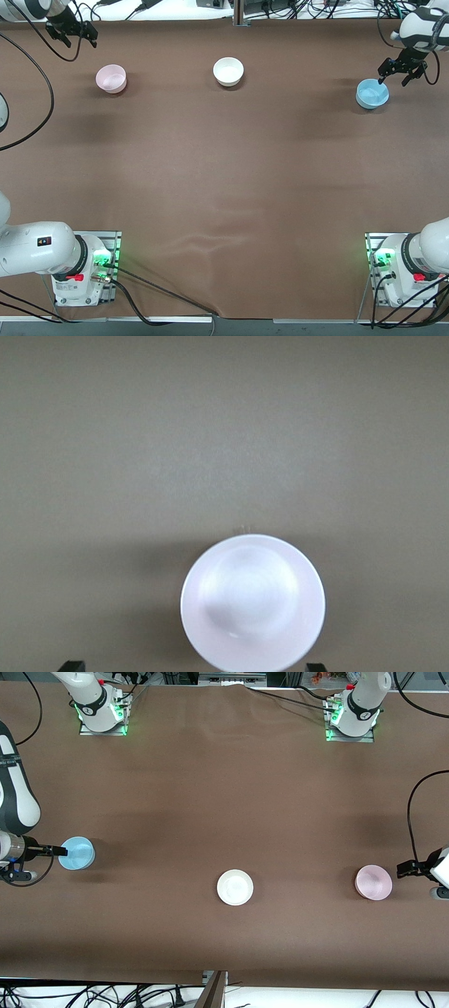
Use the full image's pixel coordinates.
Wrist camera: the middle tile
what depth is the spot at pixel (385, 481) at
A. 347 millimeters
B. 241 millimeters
A. 347 millimeters

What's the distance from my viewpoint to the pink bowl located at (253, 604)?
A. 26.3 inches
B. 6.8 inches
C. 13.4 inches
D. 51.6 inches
C. 13.4 inches

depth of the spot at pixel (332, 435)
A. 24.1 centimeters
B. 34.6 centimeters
B. 34.6 centimeters

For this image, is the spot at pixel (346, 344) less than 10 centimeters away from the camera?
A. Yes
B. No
B. No

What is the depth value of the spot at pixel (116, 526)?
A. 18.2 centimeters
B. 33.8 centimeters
B. 33.8 centimeters

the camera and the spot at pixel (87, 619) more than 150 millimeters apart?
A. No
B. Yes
B. Yes

